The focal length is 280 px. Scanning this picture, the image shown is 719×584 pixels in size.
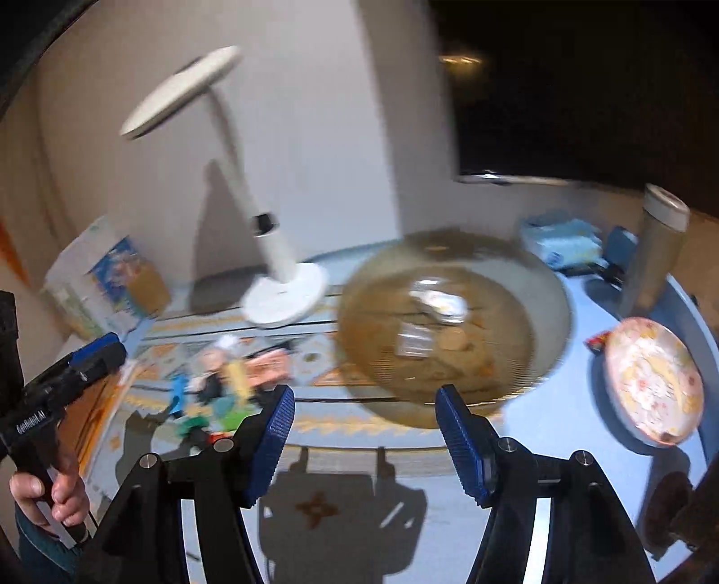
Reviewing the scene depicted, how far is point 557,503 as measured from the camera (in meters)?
0.055

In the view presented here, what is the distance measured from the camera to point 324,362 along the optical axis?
0.357 m

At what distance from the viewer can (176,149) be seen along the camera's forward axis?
368 mm

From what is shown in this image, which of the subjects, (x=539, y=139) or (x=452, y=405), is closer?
(x=452, y=405)

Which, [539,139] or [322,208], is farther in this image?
[322,208]

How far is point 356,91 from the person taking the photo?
1.004 ft

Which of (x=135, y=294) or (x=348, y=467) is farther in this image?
(x=135, y=294)

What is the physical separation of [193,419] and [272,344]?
165 millimetres

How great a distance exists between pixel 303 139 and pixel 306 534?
52.2cm

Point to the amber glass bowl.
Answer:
[454, 324]

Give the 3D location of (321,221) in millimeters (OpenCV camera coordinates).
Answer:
(-75, -175, 475)

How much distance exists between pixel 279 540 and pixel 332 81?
0.579 meters

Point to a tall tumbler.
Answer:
(658,251)

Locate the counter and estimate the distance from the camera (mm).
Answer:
(530,431), 227 mm

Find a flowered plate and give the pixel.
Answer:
(651, 382)

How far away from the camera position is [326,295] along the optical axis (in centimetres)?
45.4

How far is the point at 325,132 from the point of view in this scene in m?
0.357

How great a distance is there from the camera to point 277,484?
0.247 m

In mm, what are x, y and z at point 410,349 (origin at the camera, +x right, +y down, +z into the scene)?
(59, 39, 335)

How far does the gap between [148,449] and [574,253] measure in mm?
745

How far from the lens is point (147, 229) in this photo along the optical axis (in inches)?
19.66
